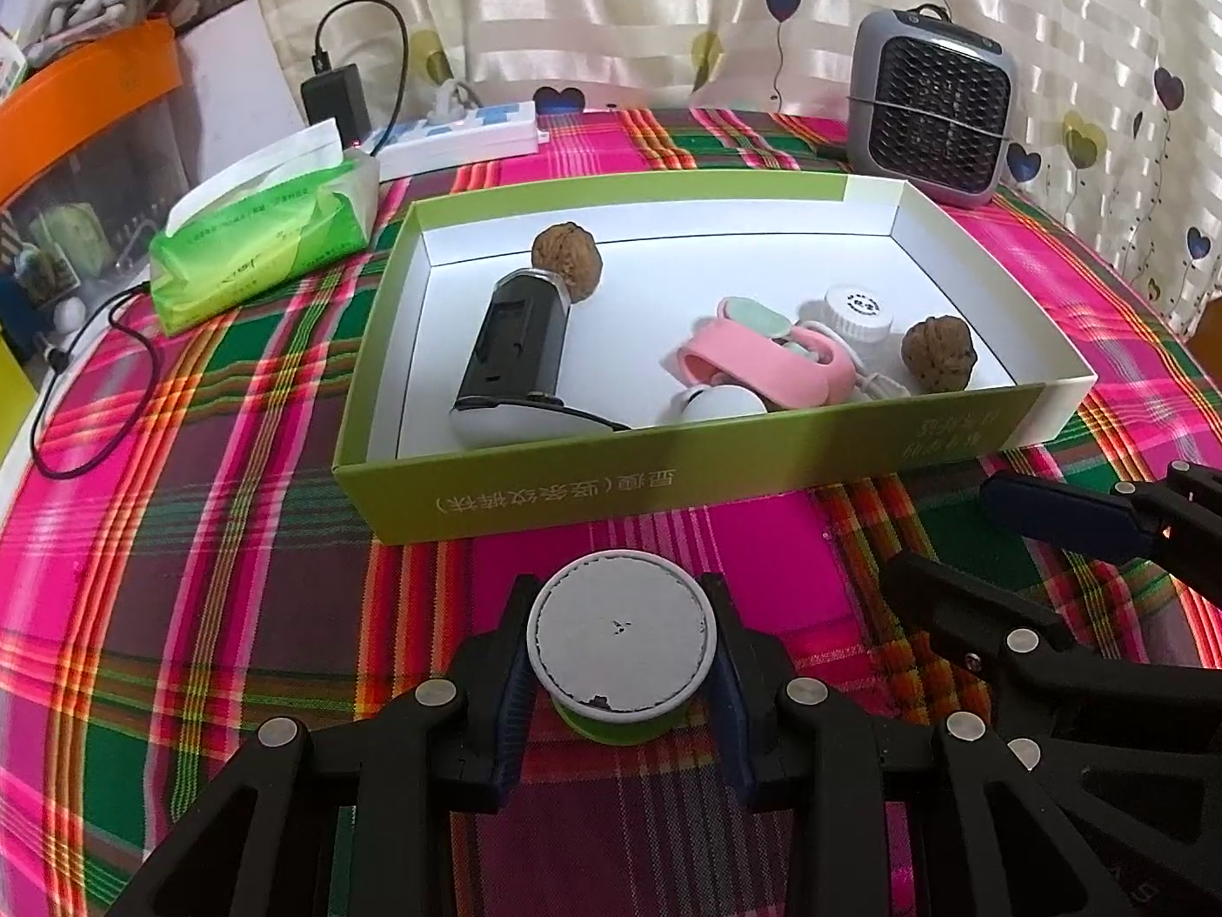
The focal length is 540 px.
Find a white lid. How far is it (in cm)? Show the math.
Pixel: (620, 630)
Edges: (527, 636), (715, 636)
Span in the image = 715 - 527 = 188 px
Physical span ≈ 3.4 cm
Distance = focal length × physical span / span in the image = 540 × 3.4 / 188 = 9.8 cm
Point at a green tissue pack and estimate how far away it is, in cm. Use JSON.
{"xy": [238, 249], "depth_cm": 21.8}
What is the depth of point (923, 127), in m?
0.263
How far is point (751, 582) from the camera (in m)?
0.132
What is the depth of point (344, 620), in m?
0.125
